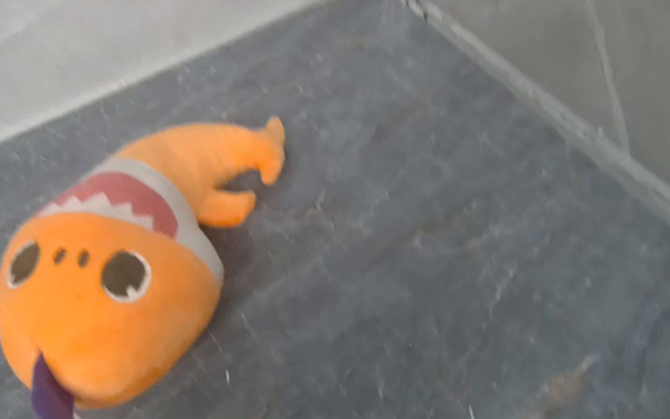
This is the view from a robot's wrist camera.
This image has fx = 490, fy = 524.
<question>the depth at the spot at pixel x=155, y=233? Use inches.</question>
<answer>9.2 in</answer>
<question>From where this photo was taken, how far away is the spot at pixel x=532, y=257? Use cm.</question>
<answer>30.4 cm</answer>
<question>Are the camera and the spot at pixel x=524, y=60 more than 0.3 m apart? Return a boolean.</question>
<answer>true</answer>
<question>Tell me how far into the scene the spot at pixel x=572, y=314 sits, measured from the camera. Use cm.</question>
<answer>28.3 cm</answer>
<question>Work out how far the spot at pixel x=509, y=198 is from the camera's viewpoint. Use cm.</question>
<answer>33.0 cm</answer>
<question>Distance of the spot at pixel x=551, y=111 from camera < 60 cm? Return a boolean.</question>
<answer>true</answer>
